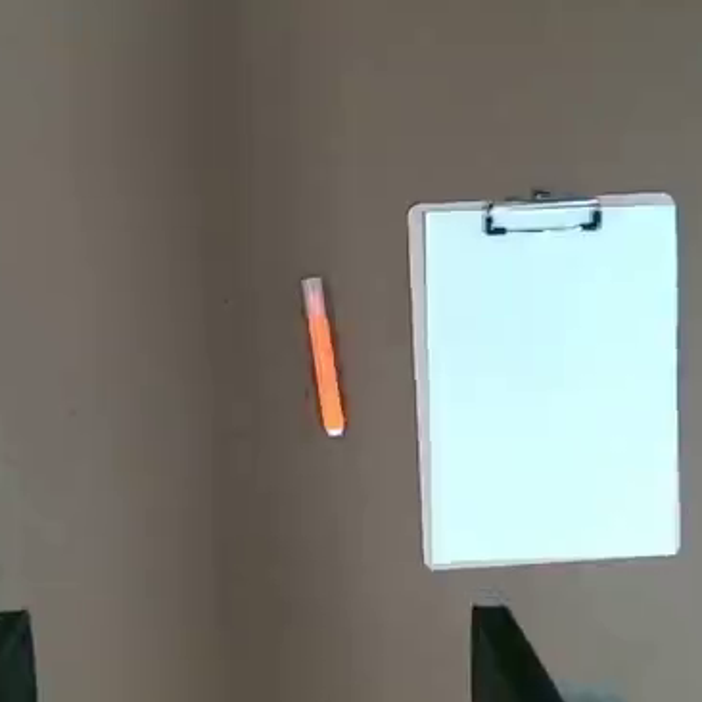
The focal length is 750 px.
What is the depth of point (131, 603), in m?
0.633
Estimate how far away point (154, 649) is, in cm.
63.5
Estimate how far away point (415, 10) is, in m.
0.609
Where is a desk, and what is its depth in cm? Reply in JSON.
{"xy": [163, 697], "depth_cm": 63.7}
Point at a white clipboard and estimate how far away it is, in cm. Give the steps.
Pixel: (559, 388)
Edges: (541, 200), (557, 562)
Apparent size = √((557 − 541)² + (562 − 200)²) = 362 px
Actual size ≈ 30.9 cm
Depth = focal length × actual size / apparent size = 750 × 30.9 / 362 = 64.0 cm
